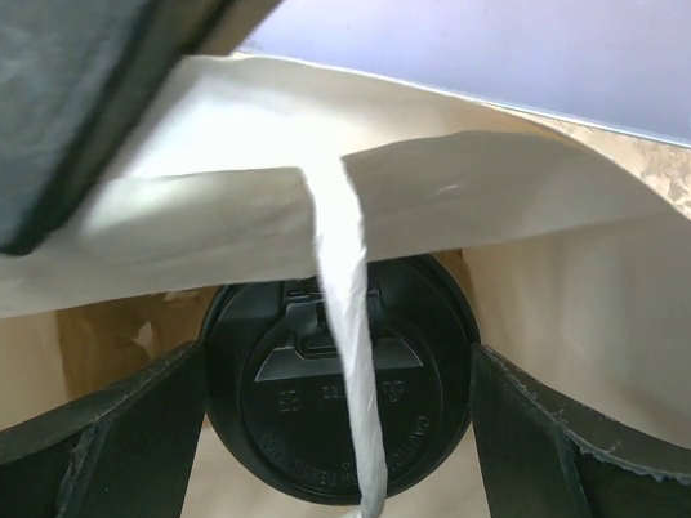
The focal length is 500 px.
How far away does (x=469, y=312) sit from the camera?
143 millimetres

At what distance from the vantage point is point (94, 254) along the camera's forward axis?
7.1 centimetres

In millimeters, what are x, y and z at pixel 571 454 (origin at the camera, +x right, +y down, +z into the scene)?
(39, 33, 82)

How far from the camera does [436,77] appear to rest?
21.49 inches

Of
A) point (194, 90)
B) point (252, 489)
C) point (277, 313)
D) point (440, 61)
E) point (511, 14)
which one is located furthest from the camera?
point (440, 61)

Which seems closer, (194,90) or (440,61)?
(194,90)

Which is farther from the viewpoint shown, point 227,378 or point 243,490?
point 243,490

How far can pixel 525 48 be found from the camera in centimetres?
46.9

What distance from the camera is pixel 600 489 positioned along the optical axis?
2.86 inches

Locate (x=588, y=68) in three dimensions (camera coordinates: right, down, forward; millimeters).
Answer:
(219, -171, 448)

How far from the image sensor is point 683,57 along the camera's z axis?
403 millimetres

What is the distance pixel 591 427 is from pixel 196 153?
80mm

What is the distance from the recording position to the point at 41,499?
75 mm

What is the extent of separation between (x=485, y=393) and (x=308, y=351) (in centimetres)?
5.1

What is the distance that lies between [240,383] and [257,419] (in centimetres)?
1.2

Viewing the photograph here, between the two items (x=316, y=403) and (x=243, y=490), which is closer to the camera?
(x=316, y=403)

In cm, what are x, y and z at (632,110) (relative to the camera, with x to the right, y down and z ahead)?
(26.2, -13.6, 45.1)

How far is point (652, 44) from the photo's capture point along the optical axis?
40.9 cm

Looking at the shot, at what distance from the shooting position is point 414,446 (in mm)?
145

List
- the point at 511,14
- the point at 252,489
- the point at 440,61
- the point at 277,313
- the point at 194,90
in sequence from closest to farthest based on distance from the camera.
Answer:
the point at 194,90 < the point at 277,313 < the point at 252,489 < the point at 511,14 < the point at 440,61

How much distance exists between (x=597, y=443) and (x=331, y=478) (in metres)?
0.088

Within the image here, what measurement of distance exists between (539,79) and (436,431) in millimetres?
434

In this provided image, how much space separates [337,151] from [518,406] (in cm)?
7.3
